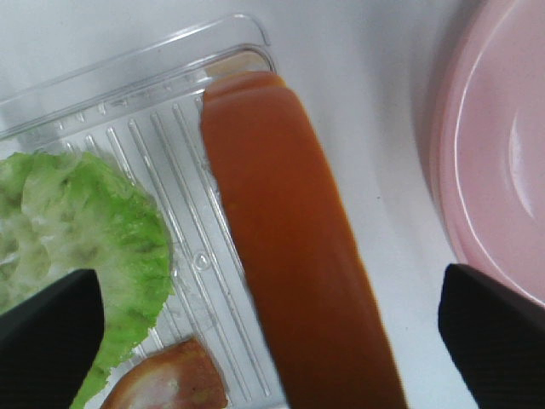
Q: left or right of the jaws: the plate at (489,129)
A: Right.
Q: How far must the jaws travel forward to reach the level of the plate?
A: ~0.083 m.
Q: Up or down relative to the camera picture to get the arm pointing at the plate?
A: Up.
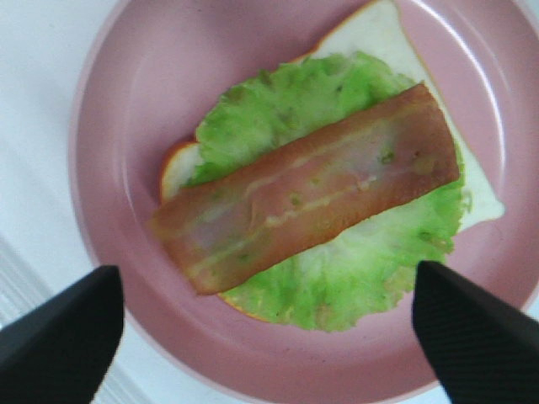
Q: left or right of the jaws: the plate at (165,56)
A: Left.
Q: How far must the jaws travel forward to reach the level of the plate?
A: ~0.086 m.
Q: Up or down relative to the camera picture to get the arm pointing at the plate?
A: Up.
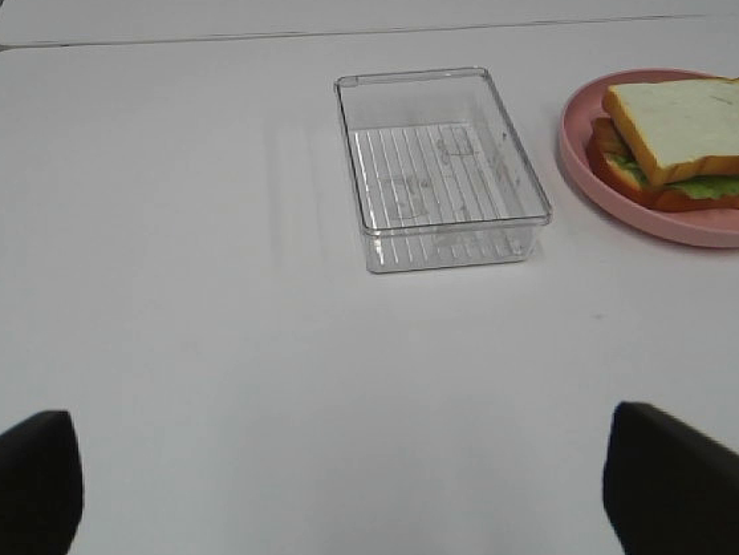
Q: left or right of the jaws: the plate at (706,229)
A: Right.
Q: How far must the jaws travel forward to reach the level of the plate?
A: ~0.354 m.
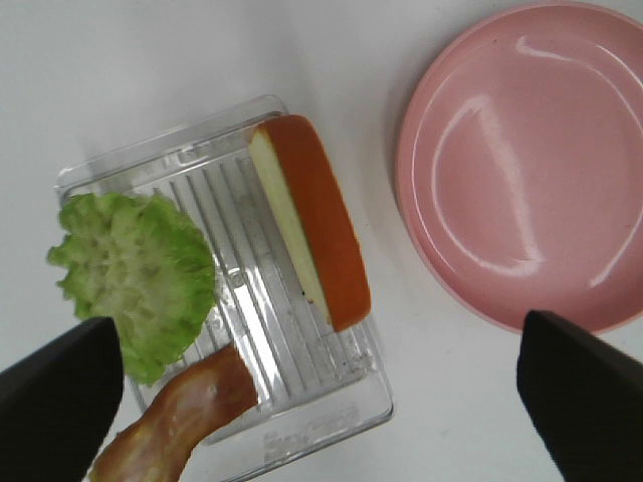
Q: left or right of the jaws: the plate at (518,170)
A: Right.
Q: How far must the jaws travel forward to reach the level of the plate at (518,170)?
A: ~0.220 m.
